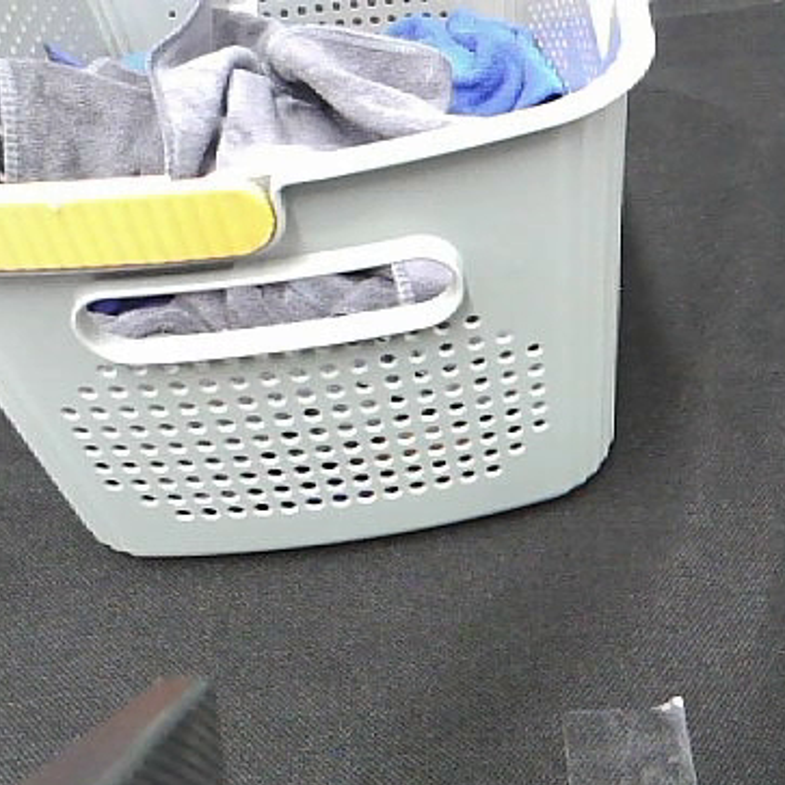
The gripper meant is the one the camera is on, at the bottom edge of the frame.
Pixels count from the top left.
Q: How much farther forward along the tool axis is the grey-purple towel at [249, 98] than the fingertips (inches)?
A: 15.6 inches.
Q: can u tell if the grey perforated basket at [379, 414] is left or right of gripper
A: Left.
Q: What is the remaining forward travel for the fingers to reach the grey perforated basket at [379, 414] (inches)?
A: 10.4 inches.
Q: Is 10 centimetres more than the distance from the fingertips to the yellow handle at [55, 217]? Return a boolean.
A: False
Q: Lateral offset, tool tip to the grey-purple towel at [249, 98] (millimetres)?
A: Left by 114 millimetres.
